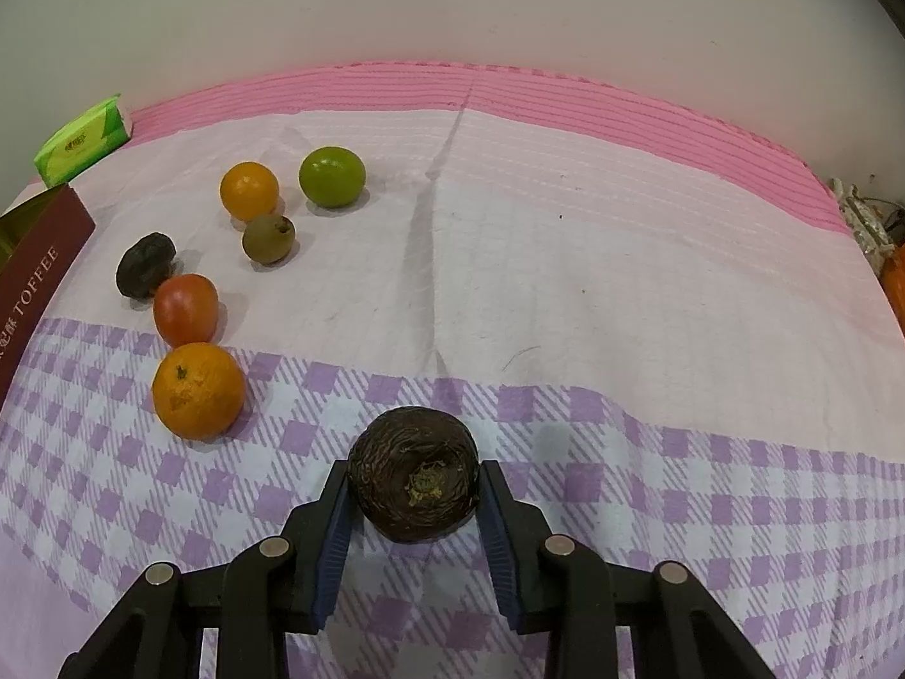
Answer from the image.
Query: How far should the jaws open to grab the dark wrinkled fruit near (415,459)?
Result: about 3.7 cm
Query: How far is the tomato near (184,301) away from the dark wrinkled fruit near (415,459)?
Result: about 11.8 cm
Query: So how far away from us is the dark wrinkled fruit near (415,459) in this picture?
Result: about 11.0 cm
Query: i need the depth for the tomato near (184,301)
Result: about 14.5 cm
